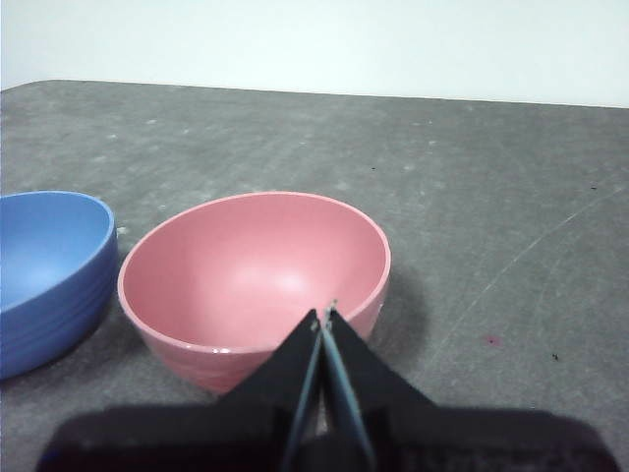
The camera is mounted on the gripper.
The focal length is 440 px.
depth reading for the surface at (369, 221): 28 centimetres
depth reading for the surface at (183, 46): 82 centimetres
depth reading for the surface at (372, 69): 75 centimetres
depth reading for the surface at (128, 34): 84 centimetres
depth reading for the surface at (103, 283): 27 centimetres
